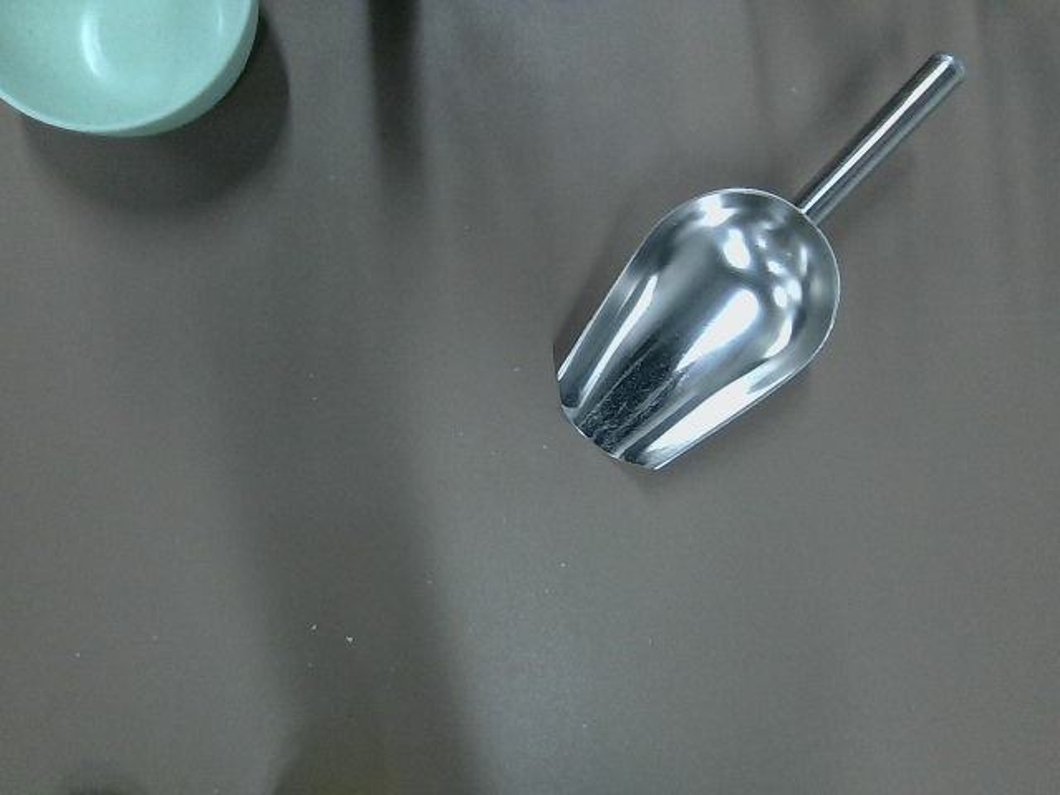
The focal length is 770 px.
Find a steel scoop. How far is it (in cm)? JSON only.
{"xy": [704, 323], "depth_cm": 37.3}
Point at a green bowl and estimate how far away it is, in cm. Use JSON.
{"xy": [116, 50], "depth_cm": 37.8}
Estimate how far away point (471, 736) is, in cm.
40.2
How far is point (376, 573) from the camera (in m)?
0.398
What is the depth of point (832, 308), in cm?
35.8
